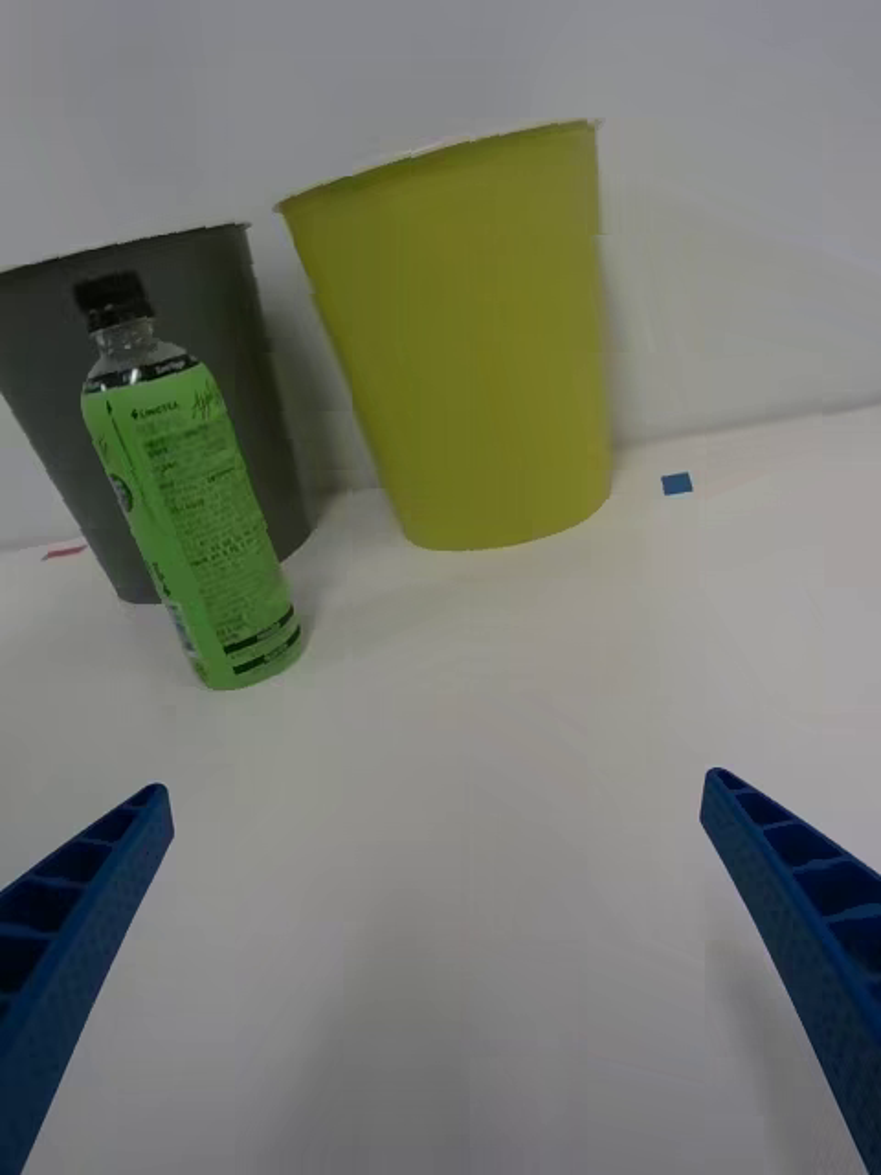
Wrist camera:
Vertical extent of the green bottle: 20.0 cm
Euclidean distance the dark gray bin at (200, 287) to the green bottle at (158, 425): 16.5 cm
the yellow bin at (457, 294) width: 16.3 cm
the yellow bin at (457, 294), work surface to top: 22.3 cm
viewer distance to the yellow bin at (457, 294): 39.7 cm
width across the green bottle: 6.2 cm
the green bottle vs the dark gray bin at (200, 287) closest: the green bottle
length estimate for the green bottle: 20.4 cm
